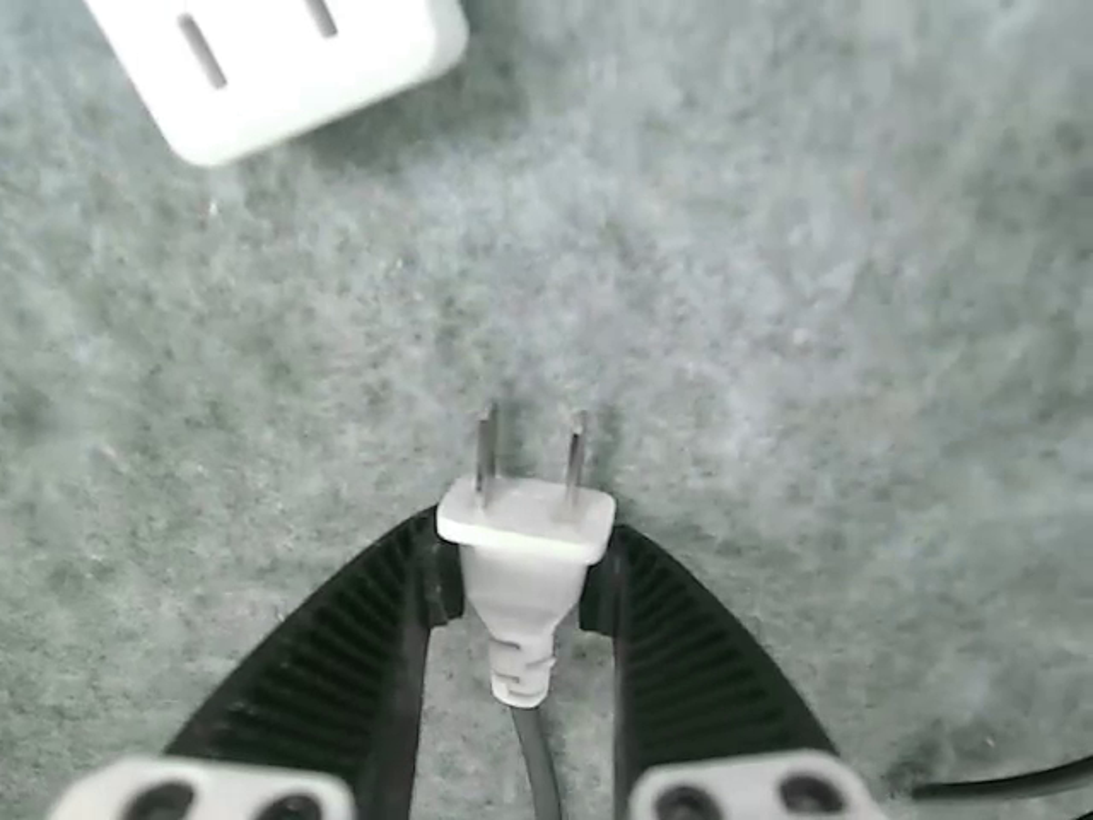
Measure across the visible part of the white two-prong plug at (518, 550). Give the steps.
Physical size ~ 2.3 cm
Opposite edges: (437, 517), (584, 578)
Size in the image = sqrt((584 - 437)**2 + (578 - 517)**2) = 159 px
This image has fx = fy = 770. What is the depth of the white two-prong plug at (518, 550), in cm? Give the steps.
Distance from the camera = focal length * physical size / size in the image = 770 * 2.3 / 159 = 11.1 cm
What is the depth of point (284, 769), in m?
0.076
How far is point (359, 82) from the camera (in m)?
0.074
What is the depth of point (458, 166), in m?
0.097
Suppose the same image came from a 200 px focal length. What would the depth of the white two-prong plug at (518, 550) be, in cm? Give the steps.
Distance from the camera = focal length * physical size / size in the image = 200 * 2.3 / 159 = 2.9 cm
